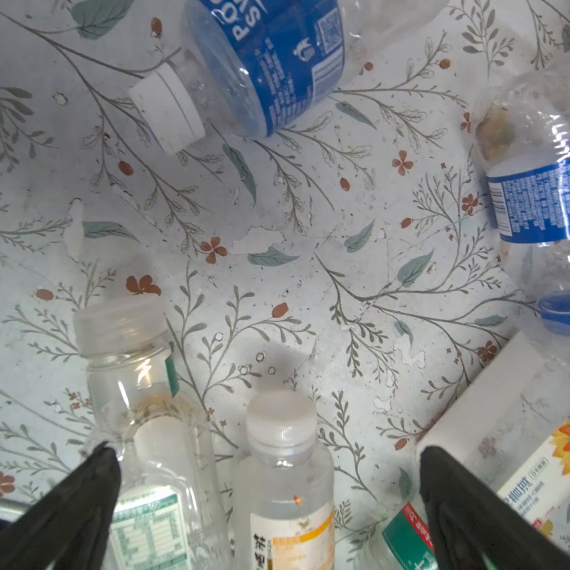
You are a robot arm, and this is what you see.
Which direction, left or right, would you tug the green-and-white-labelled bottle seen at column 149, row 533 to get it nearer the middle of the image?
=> right
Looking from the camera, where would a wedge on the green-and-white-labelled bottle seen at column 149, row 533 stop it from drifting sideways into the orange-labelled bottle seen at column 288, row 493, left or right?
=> right
